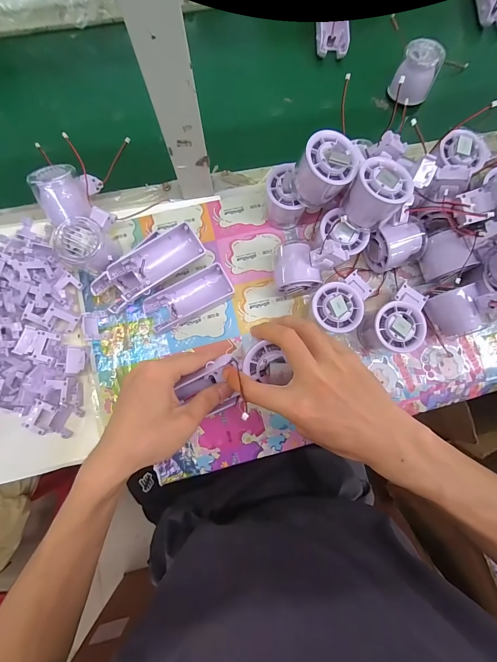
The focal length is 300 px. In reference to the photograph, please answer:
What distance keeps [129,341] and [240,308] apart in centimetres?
14.6

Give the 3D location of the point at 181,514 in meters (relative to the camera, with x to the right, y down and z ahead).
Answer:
(-0.105, 0.288, 0.473)

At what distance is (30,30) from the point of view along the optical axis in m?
0.462

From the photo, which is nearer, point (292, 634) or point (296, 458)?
point (292, 634)

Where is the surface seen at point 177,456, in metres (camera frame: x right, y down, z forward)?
(-0.086, 0.152, 0.367)

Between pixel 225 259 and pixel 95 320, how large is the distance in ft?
0.596

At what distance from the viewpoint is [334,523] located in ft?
1.211

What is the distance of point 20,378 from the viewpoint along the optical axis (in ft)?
1.149

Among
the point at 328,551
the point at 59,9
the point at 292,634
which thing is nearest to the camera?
the point at 292,634

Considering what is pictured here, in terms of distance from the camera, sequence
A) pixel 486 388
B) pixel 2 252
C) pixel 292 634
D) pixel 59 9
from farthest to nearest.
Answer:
1. pixel 59 9
2. pixel 486 388
3. pixel 2 252
4. pixel 292 634

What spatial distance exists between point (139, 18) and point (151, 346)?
0.294 m

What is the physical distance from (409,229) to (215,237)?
0.239 m

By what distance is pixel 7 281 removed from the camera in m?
0.347

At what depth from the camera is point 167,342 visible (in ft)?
1.251

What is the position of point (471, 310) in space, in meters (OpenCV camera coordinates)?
(0.256, -0.024, 0.347)

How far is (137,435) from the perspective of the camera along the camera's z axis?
238 mm

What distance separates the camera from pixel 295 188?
350 mm

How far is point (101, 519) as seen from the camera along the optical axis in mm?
246

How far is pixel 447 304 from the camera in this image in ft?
1.219

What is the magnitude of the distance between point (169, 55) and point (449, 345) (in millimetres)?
429

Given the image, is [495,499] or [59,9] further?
[59,9]

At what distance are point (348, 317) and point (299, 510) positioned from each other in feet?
0.874

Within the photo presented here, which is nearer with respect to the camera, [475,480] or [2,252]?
[475,480]
